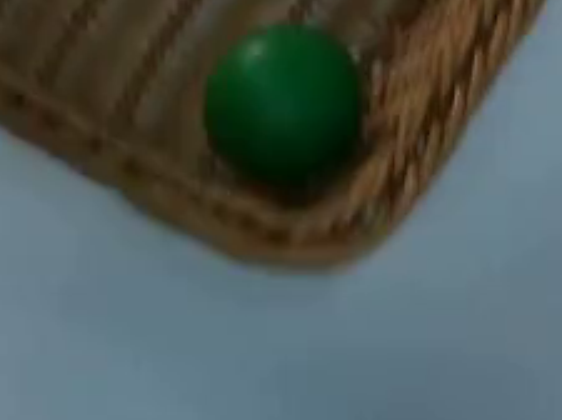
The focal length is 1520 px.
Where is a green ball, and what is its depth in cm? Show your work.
Location: (283, 103)
Edges: (284, 26), (284, 188)
Size in the image = 188 - 26 = 162 px
True size ≈ 5.5 cm
Distance = focal length * true size / size in the image = 1520 * 5.5 / 162 = 51.6 cm
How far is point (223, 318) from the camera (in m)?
0.506
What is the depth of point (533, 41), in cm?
56.2
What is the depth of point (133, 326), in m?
0.504
